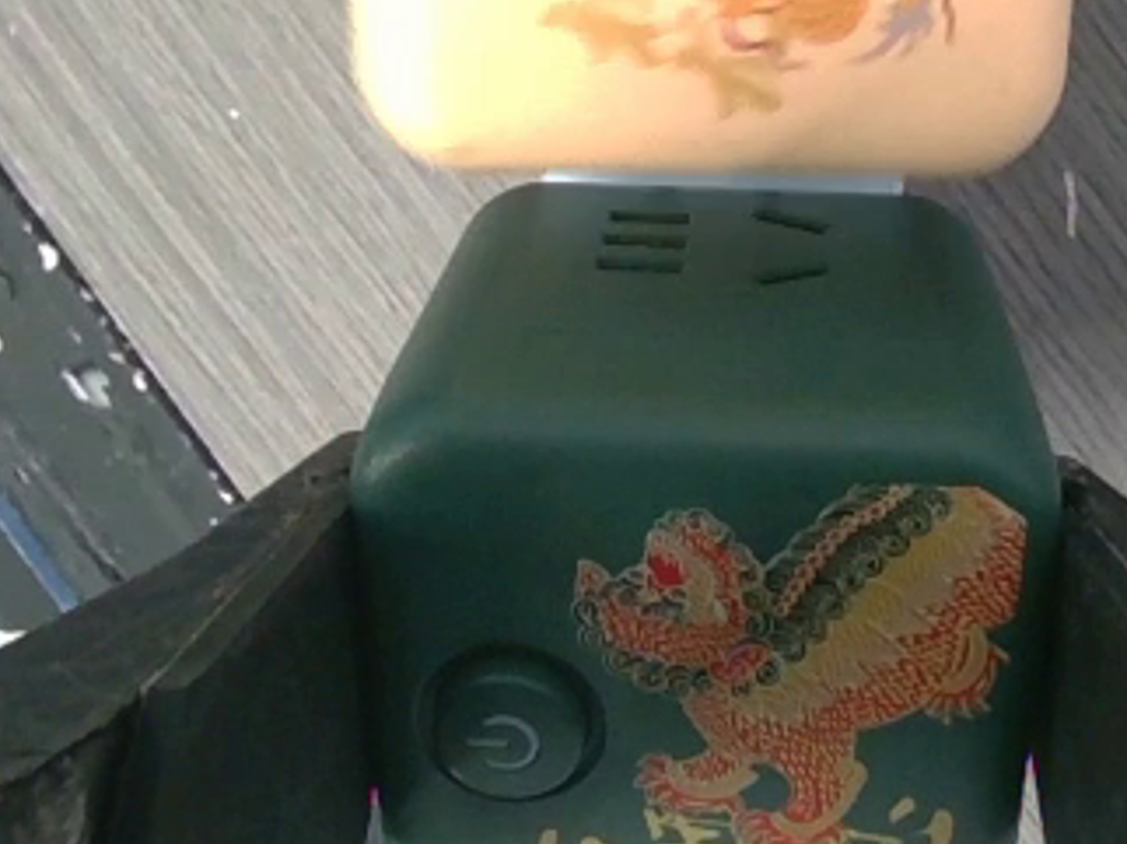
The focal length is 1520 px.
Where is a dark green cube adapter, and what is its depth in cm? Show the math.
Location: (701, 492)
Opposite edges: (363, 565), (1049, 584)
Apparent size = √((1049 - 363)² + (584 - 565)²) = 686 px
True size ≈ 5.3 cm
Depth = focal length × true size / apparent size = 1520 × 5.3 / 686 = 11.7 cm
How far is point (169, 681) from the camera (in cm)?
9.0
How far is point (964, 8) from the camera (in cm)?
12.6
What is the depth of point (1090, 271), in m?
0.220
